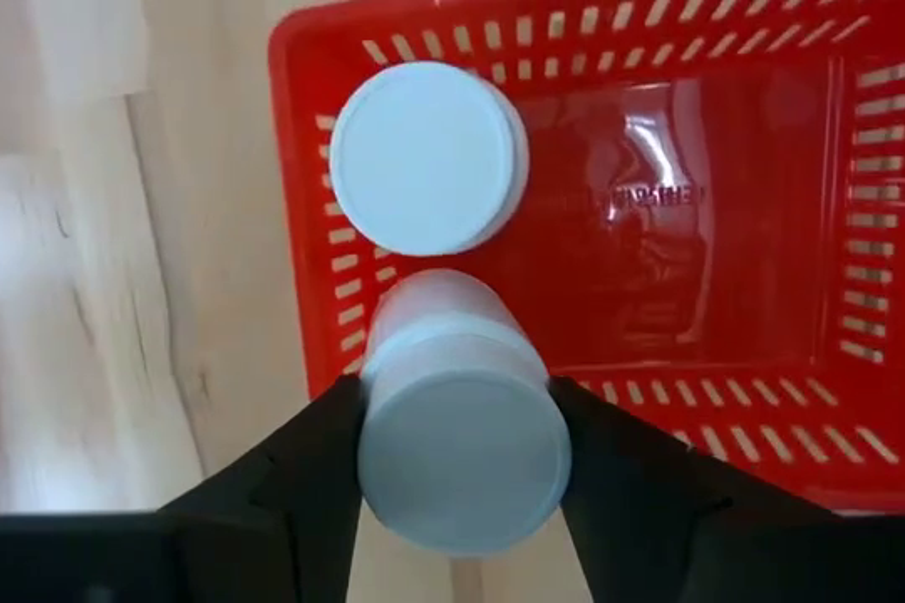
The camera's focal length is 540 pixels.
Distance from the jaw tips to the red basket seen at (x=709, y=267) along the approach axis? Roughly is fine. Approx. 6cm
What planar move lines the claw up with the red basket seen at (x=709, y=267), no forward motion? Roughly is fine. Right: 8cm and up: 1cm
